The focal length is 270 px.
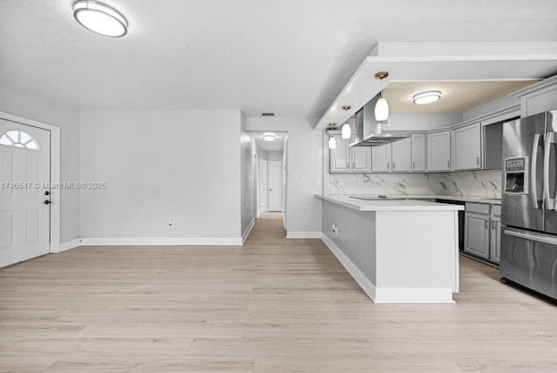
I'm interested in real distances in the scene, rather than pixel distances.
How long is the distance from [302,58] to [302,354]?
8.77 ft

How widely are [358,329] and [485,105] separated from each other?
4.67 meters

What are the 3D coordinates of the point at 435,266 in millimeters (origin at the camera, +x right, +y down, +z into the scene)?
(1435, 725, 2471)

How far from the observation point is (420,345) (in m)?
1.79

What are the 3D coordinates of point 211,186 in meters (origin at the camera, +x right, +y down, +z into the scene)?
(-1.22, 0.00, 4.88)

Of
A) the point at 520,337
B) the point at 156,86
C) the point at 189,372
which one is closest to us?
the point at 189,372

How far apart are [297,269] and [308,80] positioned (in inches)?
95.2

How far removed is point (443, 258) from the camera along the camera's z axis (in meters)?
2.47

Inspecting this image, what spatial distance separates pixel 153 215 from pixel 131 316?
2973 mm

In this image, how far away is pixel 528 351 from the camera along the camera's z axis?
1745 millimetres

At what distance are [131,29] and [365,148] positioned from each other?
4317 mm

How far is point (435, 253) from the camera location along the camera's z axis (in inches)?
97.3

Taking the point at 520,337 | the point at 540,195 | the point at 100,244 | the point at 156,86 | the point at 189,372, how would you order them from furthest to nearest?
the point at 100,244 > the point at 156,86 > the point at 540,195 > the point at 520,337 > the point at 189,372

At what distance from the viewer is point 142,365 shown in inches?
62.4

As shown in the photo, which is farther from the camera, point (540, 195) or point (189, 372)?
point (540, 195)

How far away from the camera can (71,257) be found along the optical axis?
4024 mm

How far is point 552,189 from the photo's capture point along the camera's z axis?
2.41 metres

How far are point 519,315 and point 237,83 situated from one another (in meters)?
3.75

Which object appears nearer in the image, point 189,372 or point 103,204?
point 189,372

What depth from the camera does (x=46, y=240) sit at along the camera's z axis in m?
4.20

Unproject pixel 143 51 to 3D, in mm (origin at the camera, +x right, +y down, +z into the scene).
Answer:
(-1363, -1363, 2697)

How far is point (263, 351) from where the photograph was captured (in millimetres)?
1727

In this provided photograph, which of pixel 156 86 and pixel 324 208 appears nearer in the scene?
pixel 156 86
